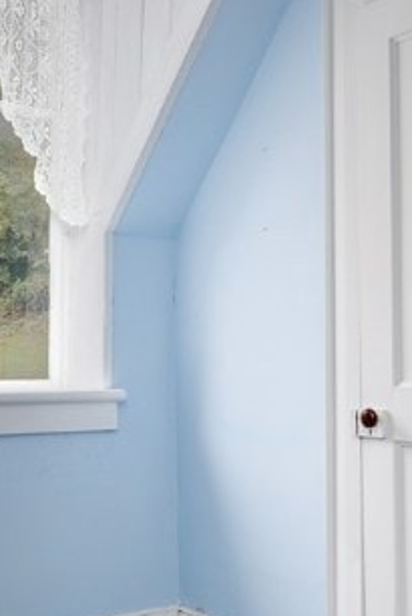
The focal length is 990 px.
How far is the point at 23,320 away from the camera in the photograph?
3.05m

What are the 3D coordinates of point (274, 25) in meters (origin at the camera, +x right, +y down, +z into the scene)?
(0.19, -0.81, 2.86)

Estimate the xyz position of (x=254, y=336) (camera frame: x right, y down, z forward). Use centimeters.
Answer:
(14, 9, 294)

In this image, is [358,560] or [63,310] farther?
[63,310]

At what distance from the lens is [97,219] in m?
3.12

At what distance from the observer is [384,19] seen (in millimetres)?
2548

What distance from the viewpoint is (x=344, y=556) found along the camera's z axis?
8.57ft

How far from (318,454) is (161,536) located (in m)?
0.77

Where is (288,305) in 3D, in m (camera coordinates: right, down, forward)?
(0.23, 0.00, 2.81)

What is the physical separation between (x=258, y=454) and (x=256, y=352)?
30 cm

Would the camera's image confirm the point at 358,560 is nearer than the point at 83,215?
Yes

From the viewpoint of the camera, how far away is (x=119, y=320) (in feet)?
10.4

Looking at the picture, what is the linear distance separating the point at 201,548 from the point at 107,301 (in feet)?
2.78

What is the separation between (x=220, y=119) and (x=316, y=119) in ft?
1.26

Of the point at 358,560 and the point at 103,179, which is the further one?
the point at 103,179

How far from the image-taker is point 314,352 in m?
2.72

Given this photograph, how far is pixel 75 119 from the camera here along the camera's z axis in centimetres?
302

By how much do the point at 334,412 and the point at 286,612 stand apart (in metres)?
0.62

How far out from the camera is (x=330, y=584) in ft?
8.66

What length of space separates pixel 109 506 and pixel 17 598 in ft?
1.33

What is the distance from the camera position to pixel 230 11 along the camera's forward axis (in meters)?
2.76
